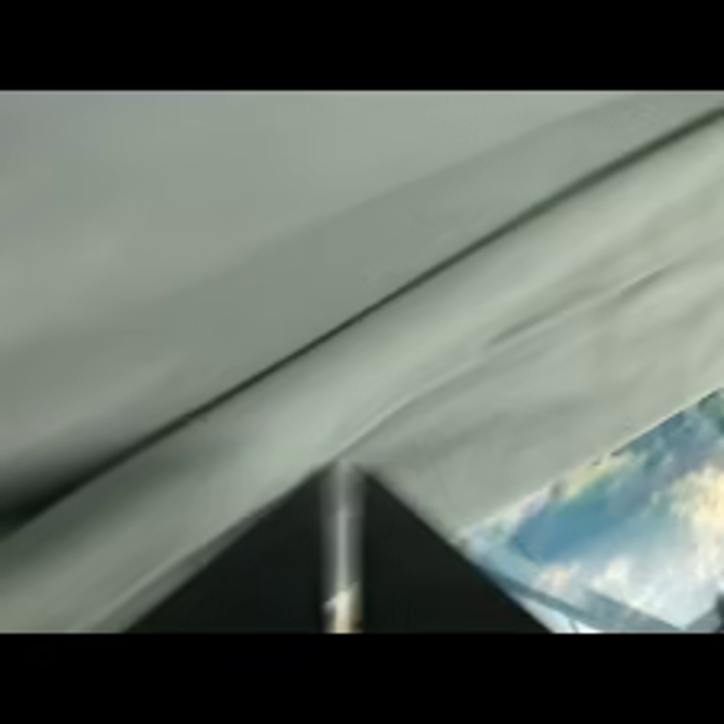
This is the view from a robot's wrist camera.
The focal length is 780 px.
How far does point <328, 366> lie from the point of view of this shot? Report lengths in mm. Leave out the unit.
243
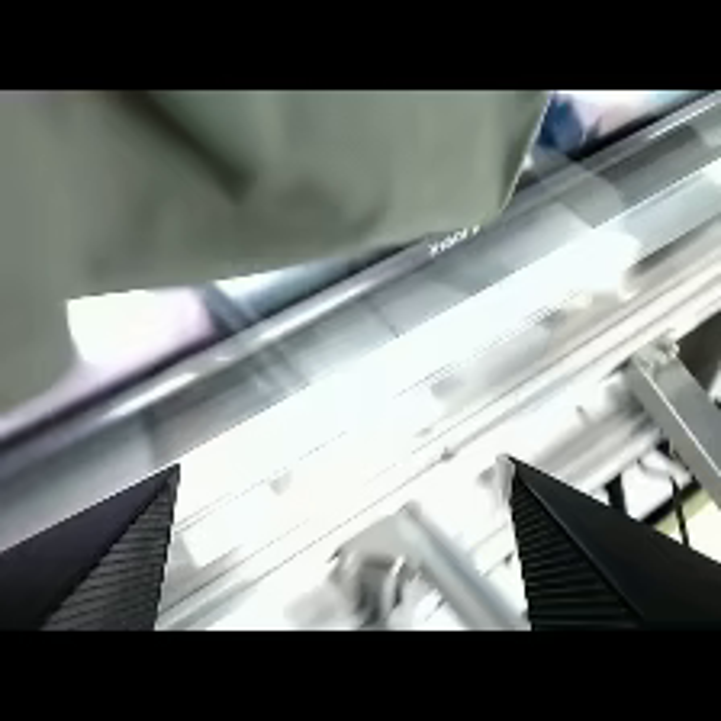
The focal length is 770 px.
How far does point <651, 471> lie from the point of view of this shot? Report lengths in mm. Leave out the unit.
591
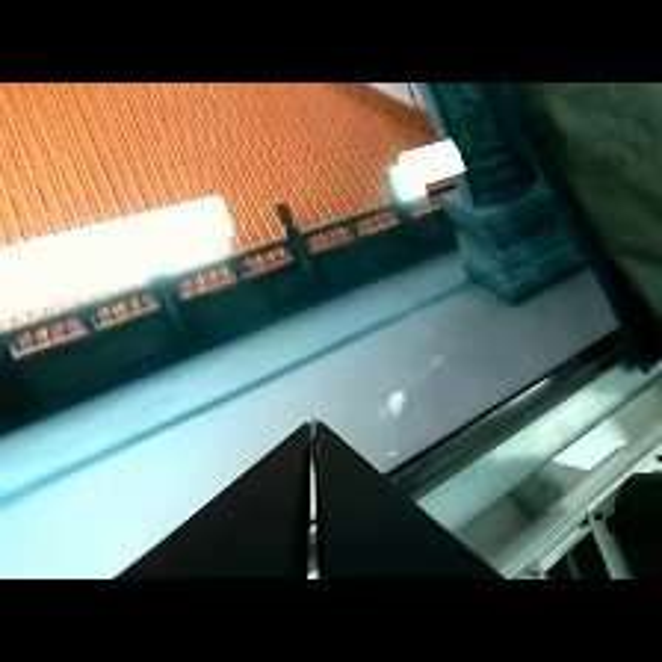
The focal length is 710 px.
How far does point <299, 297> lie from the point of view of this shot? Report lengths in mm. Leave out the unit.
578
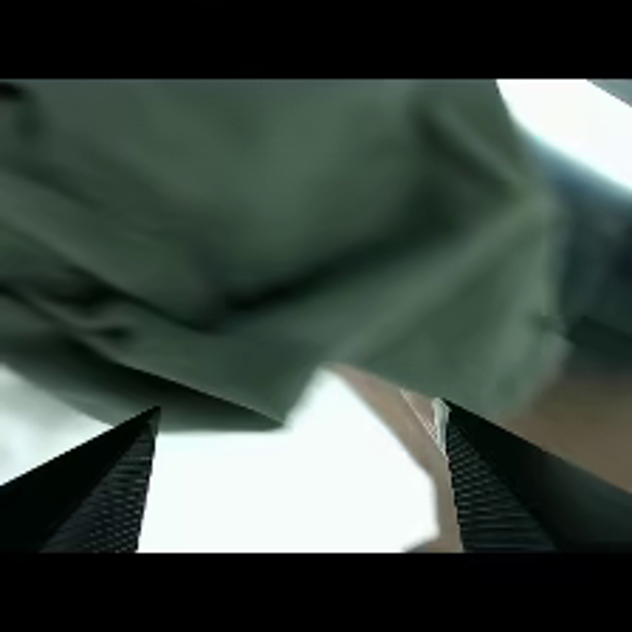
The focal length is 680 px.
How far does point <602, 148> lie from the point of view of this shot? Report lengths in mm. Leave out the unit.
284
